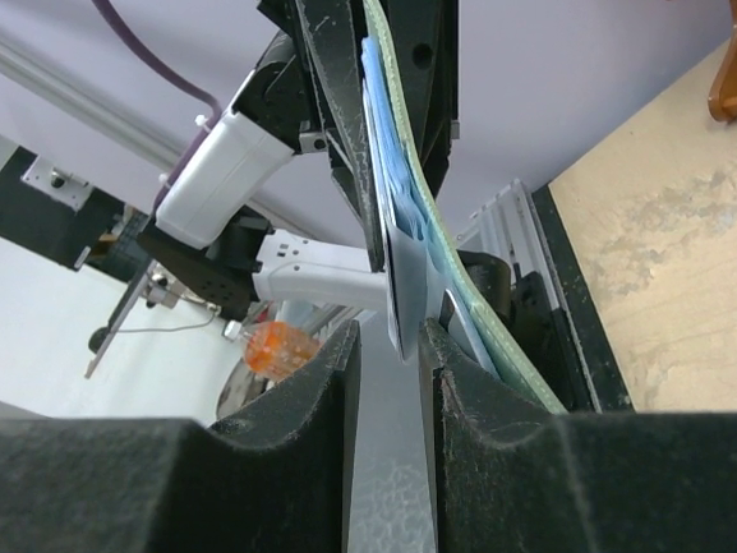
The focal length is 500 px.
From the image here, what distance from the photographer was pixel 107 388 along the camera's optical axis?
2.736 m

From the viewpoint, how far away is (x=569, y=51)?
0.622 meters

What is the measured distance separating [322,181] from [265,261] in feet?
1.013

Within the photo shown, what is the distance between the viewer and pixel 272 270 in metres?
0.501

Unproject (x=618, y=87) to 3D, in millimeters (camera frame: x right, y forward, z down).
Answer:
(335, 648, -253)

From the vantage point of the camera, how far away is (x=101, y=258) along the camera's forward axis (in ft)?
10.197

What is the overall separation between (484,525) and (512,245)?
67.3 cm

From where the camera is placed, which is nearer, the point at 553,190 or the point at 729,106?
the point at 729,106

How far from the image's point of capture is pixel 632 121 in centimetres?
62.6

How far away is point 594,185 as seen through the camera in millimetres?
628

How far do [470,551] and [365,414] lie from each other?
0.746 metres

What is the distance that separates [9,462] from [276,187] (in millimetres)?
789

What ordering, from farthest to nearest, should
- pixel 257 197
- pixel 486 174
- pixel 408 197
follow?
pixel 257 197 → pixel 486 174 → pixel 408 197

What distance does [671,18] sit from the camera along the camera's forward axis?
1.915ft

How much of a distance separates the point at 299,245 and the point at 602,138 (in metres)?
0.477

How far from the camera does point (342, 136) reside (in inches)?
7.82

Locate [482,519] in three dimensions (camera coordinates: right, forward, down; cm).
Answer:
(1.4, 6.1, 3.0)

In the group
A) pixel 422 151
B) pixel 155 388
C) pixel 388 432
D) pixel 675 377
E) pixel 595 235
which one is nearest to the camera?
pixel 422 151

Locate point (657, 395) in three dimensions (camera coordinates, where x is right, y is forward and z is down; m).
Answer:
(0.256, 0.431, 0.106)

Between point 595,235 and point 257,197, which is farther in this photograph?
point 257,197

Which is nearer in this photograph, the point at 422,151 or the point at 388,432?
the point at 422,151

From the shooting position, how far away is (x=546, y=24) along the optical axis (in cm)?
60.2

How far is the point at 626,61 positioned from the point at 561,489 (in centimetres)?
73.1
